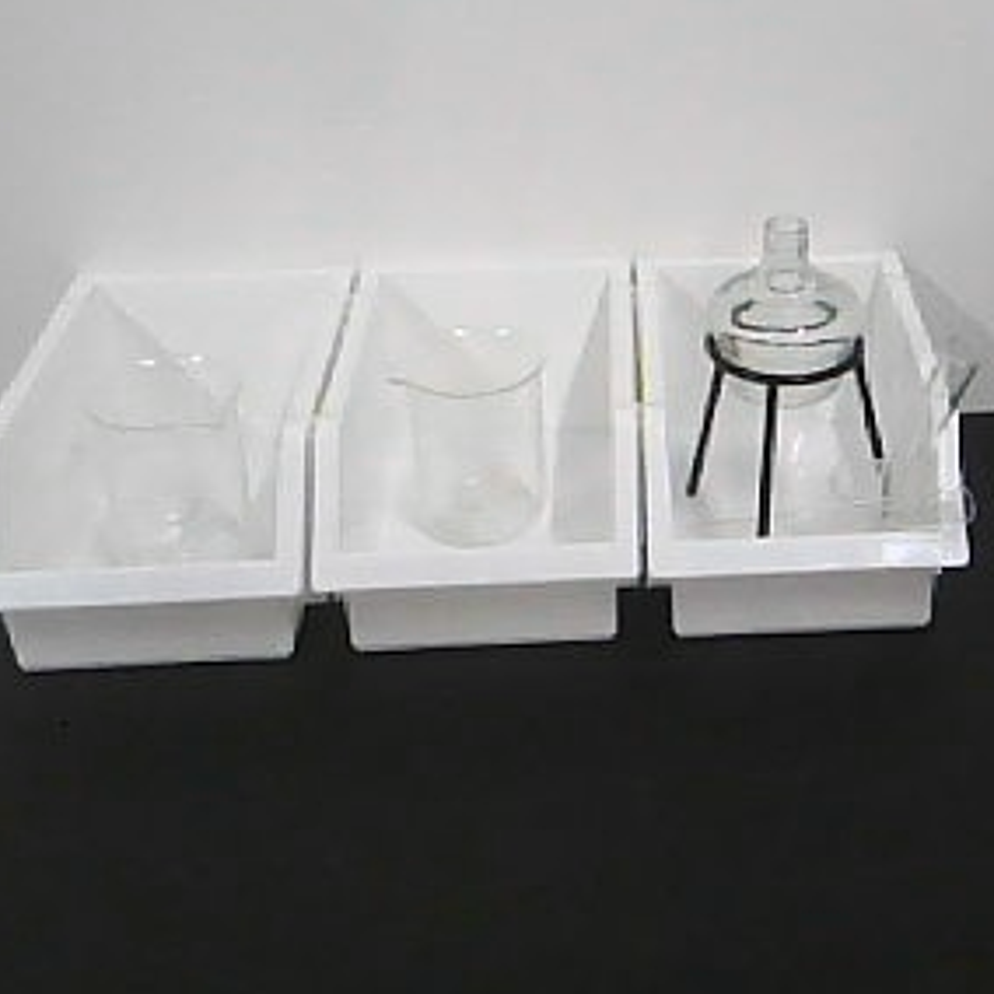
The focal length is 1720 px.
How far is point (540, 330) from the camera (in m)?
1.00
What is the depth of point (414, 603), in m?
0.83
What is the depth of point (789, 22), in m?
0.95
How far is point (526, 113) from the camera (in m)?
0.96
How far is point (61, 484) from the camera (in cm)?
88.3
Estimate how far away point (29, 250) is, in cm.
97.9
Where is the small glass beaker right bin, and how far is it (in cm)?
(922, 439), 84.1 cm
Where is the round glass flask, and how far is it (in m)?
(778, 334), 0.873 m
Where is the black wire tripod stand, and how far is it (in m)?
(771, 383), 0.866 m
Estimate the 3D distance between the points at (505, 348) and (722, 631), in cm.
24.0
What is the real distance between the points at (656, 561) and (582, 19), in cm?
30.9
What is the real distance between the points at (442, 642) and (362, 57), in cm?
32.0
